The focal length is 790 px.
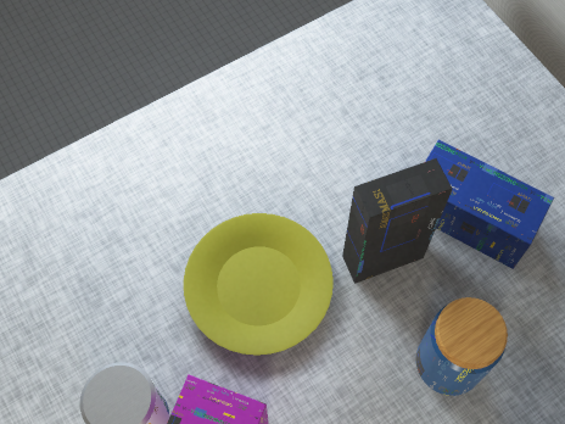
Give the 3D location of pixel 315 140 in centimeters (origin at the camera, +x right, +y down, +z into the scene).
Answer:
(4.4, -9.3, 102.8)

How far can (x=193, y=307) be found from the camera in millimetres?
917

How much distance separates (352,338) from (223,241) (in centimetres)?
19.1

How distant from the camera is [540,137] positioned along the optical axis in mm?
1029

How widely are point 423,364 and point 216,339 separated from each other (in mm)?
232

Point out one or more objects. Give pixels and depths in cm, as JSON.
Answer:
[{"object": "box", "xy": [488, 206], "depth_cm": 90.1}, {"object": "plate", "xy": [258, 284], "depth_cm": 94.2}, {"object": "jar", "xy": [462, 346], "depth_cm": 78.2}]

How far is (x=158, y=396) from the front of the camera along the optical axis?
2.654 feet

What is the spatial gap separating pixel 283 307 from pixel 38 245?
0.307 metres

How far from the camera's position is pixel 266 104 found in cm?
105.2

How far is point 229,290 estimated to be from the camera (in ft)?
3.082

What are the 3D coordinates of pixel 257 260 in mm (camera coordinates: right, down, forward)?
(-30, 58, 955)

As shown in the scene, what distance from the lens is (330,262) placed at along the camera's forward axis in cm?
95.8

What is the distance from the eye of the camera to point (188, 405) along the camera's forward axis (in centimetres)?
76.7

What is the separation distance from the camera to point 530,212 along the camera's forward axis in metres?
0.898

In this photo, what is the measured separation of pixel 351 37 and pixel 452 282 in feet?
1.233
